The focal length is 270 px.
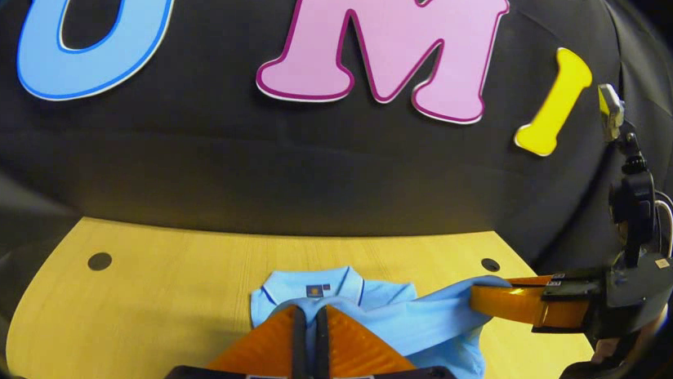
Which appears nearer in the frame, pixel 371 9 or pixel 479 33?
pixel 371 9

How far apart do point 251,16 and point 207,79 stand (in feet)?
0.324

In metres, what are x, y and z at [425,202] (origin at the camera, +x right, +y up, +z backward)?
(0.175, -0.029, -0.488)

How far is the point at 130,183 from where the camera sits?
33.2 cm

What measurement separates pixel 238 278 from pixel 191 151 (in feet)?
0.818

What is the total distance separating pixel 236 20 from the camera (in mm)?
215

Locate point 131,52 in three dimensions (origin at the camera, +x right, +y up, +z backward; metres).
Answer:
(-0.231, 0.184, -0.192)

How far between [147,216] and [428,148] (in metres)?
0.520

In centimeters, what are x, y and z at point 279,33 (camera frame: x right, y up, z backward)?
(-5.9, 19.9, -23.8)

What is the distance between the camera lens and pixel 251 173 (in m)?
0.369

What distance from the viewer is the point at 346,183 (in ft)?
1.363

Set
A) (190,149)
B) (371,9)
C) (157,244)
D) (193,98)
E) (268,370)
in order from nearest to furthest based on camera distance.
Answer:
(268,370)
(371,9)
(193,98)
(190,149)
(157,244)

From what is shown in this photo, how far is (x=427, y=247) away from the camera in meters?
0.561

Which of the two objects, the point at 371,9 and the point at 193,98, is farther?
the point at 193,98

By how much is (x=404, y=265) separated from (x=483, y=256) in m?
0.231

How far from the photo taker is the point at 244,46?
240 mm

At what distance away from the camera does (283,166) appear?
0.369 metres

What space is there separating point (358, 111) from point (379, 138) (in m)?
0.059

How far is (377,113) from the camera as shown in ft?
1.096

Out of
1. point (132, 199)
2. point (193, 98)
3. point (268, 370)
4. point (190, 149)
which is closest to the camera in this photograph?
point (268, 370)

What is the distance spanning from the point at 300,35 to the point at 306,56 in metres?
0.030

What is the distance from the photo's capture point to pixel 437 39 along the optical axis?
0.896 ft

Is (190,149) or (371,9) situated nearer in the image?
(371,9)
